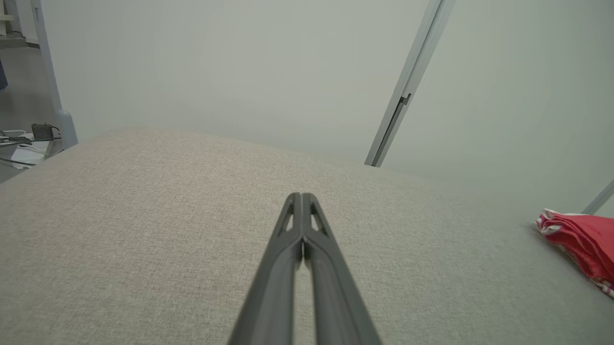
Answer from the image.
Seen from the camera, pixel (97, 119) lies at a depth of 69.9cm.
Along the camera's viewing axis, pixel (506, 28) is 62.5cm out.
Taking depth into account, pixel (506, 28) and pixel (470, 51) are 10.6cm apart.
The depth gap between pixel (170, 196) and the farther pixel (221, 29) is 32.9cm.
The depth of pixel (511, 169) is 85.6cm.
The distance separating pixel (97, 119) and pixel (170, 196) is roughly 67.0cm.
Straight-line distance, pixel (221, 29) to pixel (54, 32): 43.6cm.
